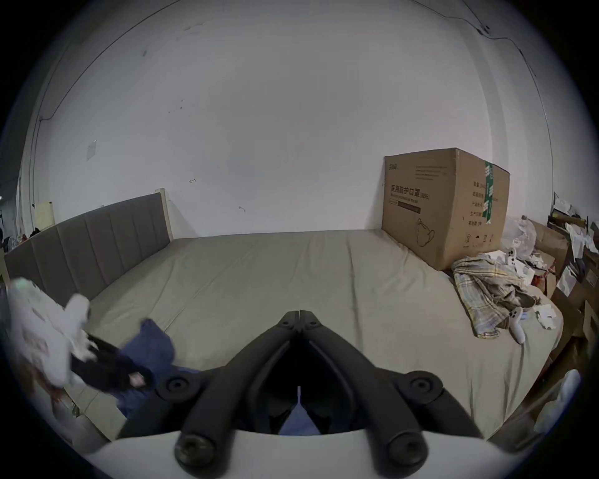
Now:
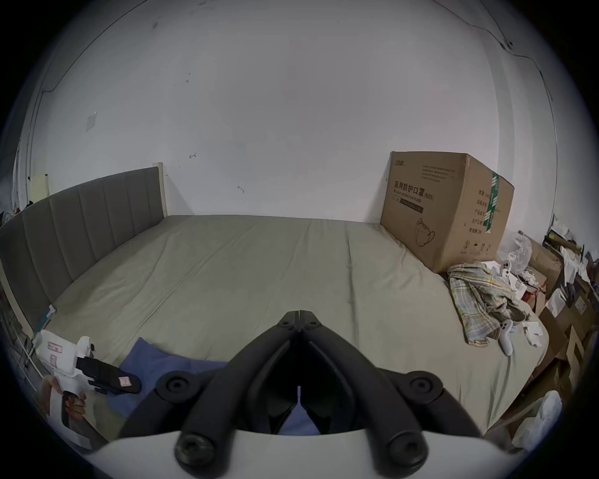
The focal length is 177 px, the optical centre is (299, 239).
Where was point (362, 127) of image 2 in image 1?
[353, 135]
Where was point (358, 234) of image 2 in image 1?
[359, 242]
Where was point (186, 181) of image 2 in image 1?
[189, 204]
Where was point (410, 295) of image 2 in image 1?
[414, 295]
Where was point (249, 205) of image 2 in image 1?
[251, 223]
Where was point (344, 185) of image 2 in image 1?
[341, 195]
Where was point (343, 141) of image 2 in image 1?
[335, 152]
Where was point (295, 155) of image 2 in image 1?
[291, 171]
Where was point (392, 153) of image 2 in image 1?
[385, 158]
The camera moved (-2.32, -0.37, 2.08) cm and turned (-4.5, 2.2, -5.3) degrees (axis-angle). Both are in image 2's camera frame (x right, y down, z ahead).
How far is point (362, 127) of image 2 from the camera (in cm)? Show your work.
Same point in image 1: (353, 135)
Lens distortion: too large to triangulate
Depth ≈ 88.3 cm
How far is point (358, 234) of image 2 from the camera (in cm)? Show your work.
Same point in image 1: (359, 242)
Lens distortion: small
Without the rotation = (359, 242) rotated by (4.5, -2.2, 5.3) degrees = (352, 233)
Shift in x = 352 − 358 = -6 px, too small to triangulate
Depth ≈ 88.9 cm
